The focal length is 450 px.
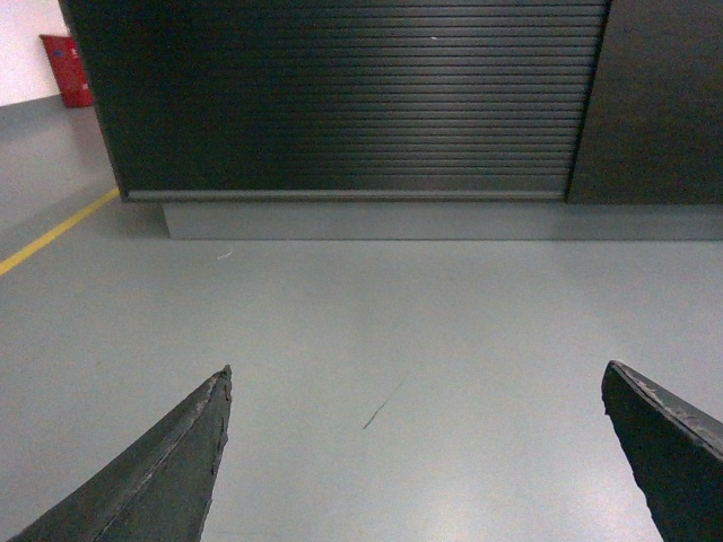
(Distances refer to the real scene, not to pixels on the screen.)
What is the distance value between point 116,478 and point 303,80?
4.124 feet

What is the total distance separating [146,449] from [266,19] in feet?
4.150

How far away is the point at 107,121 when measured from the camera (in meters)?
1.260

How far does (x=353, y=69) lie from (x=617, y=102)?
2.263 ft

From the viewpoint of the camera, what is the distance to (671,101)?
3.831 feet

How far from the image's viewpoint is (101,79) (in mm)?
1210

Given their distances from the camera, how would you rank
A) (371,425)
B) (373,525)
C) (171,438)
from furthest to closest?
(371,425) → (373,525) → (171,438)

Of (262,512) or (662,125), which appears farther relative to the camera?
(662,125)

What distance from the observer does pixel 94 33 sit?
1.154 metres

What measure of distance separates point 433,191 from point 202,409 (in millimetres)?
1295

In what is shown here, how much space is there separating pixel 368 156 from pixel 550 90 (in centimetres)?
50.7

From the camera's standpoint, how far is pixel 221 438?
0.322 ft

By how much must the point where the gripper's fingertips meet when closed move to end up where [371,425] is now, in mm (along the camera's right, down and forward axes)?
(-8, 238, 718)

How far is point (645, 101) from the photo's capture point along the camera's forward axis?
117.0 centimetres

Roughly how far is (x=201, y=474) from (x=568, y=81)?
1334mm

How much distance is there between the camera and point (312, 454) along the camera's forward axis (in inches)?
30.15

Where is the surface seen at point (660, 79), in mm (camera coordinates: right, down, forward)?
(731, -508, 1144)

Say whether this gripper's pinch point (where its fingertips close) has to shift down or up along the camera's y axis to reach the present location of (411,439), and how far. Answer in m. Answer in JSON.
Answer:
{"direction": "down", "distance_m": 0.254}

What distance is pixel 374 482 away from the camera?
0.719 m

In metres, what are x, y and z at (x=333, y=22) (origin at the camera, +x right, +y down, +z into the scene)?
(-0.090, -0.641, 1.120)

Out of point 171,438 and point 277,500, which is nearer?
point 171,438

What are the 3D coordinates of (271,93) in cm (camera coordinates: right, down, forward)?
(-26.2, -50.0, 120.8)

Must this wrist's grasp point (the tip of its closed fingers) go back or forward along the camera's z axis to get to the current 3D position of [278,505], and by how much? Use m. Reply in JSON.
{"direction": "forward", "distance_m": 0.585}

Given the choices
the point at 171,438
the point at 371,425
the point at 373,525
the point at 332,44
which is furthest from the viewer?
the point at 332,44

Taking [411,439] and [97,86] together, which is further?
[97,86]

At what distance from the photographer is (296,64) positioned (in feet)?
3.846

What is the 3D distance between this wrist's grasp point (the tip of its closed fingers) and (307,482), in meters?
0.694
